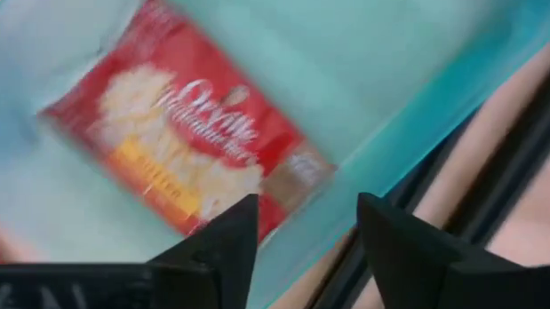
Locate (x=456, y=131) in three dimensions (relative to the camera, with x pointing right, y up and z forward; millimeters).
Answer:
(128, 16, 199)

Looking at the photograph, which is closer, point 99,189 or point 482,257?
point 482,257

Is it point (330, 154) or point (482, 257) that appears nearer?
point (482, 257)

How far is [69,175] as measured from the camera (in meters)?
0.205

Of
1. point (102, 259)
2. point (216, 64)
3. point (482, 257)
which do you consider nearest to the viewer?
point (482, 257)

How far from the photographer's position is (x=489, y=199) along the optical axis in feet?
0.652

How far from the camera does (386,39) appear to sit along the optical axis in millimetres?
194

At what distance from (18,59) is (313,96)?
0.662 ft

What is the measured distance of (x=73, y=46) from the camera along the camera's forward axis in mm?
194

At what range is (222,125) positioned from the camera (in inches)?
7.52

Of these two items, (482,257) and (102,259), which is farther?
(102,259)

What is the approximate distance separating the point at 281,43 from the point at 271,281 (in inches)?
6.72

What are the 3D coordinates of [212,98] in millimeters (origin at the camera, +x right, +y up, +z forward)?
(-41, 37, 189)

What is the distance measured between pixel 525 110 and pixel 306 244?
0.183 meters

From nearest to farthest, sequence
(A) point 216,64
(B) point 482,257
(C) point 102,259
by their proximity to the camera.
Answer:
1. (B) point 482,257
2. (A) point 216,64
3. (C) point 102,259

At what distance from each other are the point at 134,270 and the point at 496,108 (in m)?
0.242

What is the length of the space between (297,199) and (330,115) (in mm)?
63

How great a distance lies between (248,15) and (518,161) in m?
0.212

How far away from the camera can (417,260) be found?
6.7 cm

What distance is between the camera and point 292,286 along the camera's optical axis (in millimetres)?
215

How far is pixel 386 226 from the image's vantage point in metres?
0.080

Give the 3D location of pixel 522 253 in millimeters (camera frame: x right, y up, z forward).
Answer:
(182, -73, 205)

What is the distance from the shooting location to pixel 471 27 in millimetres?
190
